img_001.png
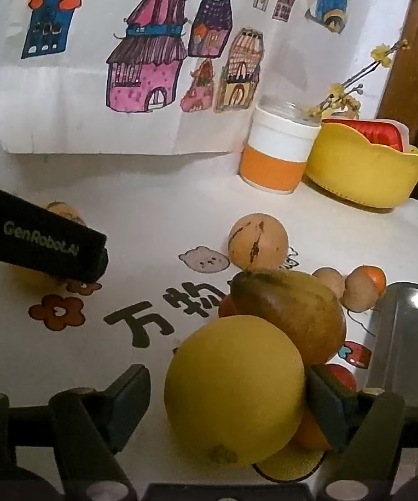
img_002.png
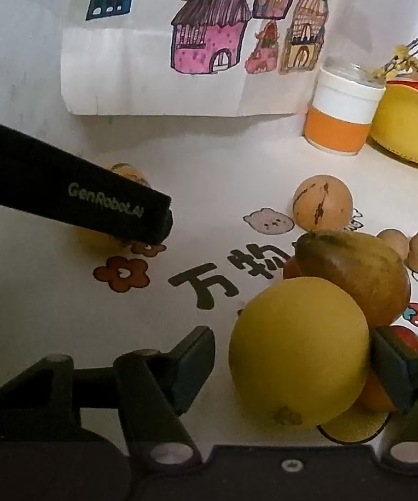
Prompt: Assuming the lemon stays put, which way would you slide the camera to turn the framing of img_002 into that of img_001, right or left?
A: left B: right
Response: B

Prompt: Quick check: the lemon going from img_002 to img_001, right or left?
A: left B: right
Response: A

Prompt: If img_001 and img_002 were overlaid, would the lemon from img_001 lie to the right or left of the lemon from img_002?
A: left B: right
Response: A

